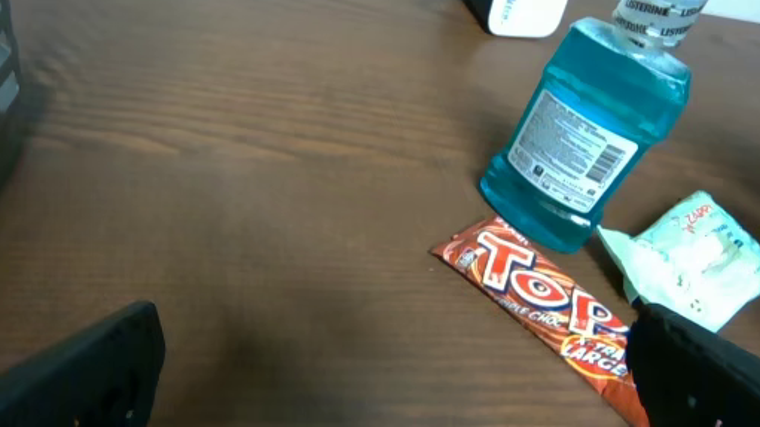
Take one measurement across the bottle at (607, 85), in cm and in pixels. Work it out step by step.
Physical size ≈ 6.7 cm
Endpoints: (556, 53), (672, 126)
Size in the image = √((672 - 556)² + (126 - 53)²) = 137 px
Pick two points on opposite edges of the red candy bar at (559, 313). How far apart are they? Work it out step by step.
Physical size ≈ 3.5 cm
Endpoints: (539, 337), (581, 289)
Size in the image = √((581 - 539)² + (337 - 289)²) = 64 px
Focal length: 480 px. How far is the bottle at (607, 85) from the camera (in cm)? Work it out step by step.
Distance = focal length × physical size / size in the image = 480 × 6.7 / 137 = 23.5 cm
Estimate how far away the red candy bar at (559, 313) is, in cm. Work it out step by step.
Distance = focal length × physical size / size in the image = 480 × 3.5 / 64 = 26.2 cm
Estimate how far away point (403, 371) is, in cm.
23.2
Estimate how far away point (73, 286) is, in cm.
22.5
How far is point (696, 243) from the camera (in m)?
0.30
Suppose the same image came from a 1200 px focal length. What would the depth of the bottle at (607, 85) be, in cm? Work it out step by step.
Distance = focal length × physical size / size in the image = 1200 × 6.7 / 137 = 58.7 cm
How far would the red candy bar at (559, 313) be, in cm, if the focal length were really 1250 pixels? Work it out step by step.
Distance = focal length × physical size / size in the image = 1250 × 3.5 / 64 = 68.4 cm
